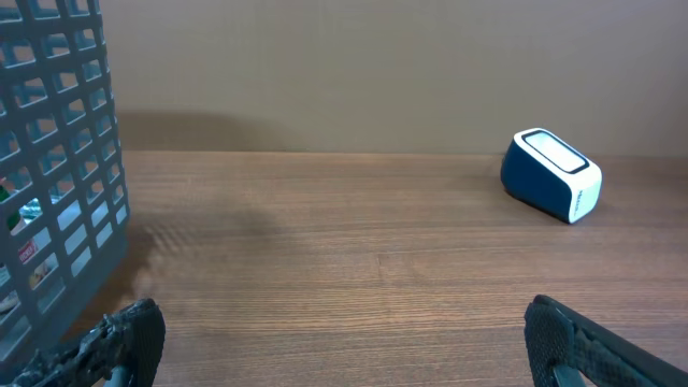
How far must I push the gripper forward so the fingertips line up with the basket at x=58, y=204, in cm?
Estimated 14.4 centimeters.
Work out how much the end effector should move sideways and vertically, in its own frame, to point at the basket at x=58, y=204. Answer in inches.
You'd move 7.9 inches to the left and 1.6 inches down.
